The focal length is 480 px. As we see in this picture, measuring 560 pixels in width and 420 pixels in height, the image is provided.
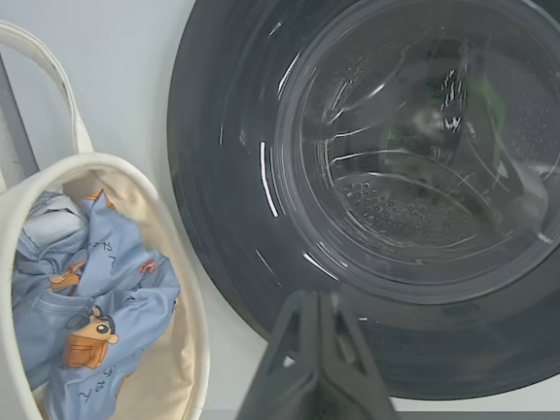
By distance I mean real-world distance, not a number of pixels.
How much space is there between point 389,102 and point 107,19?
310 mm

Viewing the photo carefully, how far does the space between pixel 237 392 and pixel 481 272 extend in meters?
0.347

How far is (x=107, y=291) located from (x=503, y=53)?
1.420 ft

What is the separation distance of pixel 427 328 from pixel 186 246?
0.964ft

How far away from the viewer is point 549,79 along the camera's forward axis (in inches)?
16.68

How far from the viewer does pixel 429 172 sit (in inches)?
19.76

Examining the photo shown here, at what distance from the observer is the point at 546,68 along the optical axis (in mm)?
424

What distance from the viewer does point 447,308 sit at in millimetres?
479

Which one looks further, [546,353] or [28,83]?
[28,83]

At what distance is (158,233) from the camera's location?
545 mm

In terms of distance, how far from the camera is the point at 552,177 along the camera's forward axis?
43.1cm

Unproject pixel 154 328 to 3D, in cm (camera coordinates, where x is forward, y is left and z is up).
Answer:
(45.2, 11.8, -11.3)

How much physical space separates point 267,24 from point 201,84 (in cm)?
8.3

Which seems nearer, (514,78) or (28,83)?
(514,78)

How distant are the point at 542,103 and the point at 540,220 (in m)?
0.109

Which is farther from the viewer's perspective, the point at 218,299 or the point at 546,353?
the point at 218,299

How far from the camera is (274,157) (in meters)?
0.518

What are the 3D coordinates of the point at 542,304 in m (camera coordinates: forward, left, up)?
(0.428, -0.255, -0.091)

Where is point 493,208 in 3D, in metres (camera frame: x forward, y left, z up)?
(0.471, -0.219, 0.002)

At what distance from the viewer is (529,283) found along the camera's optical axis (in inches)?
17.34

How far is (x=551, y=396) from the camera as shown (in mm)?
476
